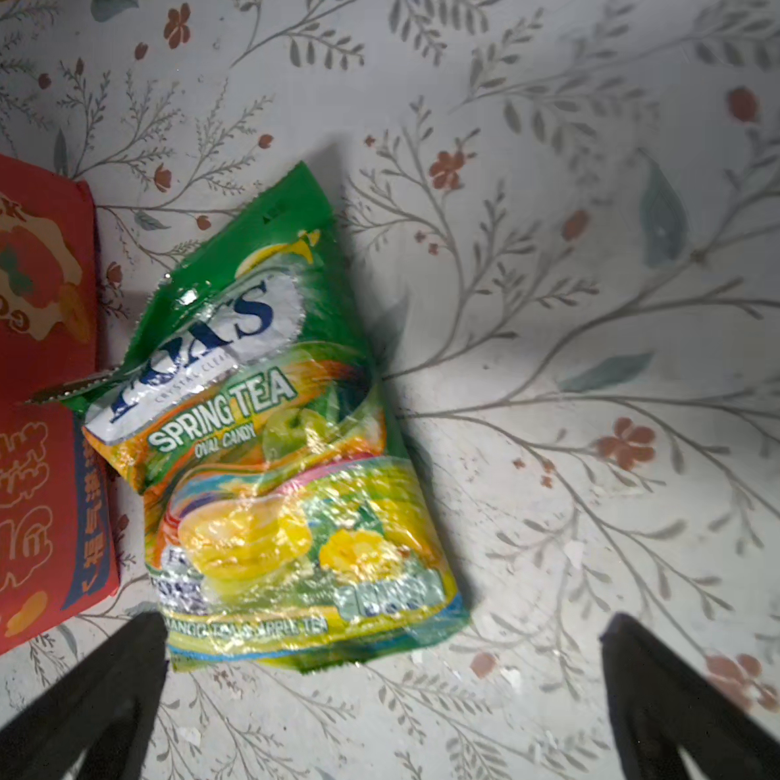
How far must the end effector move forward until its tips are level with the green-yellow packet near (282, 445)?
[1] 201 millimeters
[2] 68 millimeters
[3] 117 millimeters

[2]

Before grasping the green-yellow packet near (282, 445), should you move the gripper right?
[1] No
[2] Yes

[1]

